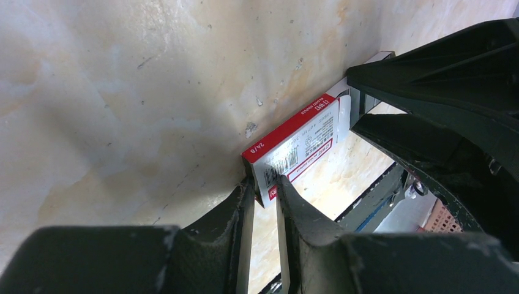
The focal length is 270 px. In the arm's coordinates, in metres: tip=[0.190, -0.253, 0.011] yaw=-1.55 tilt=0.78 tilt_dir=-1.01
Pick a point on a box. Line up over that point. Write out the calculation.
Box: pixel (294, 145)
Going straight down, the gripper lands at: (263, 181)
Gap right in the picture: about 0.018 m
Gap up in the picture: about 0.019 m
Picture right, in the arm's axes = (cos(yaw), sin(yaw)) = (cos(-1.55), sin(-1.55)) = (0.021, -1.000)
Picture up, in the arm's axes = (-sin(yaw), cos(yaw)) = (1.000, 0.021)
Move = gap right * picture right + gap up * picture up = 0.018 * (0.021, -1.000) + 0.019 * (1.000, 0.021) = (0.019, -0.018) m
Goal = tip + move = (0.190, -0.253) + (0.019, -0.018) = (0.209, -0.271) m
Length of the move = sqrt(0.019^2 + (-0.018)^2) = 0.026 m
Lined up to begin with (within 0.02 m)? 0.026 >= 0.02, so no
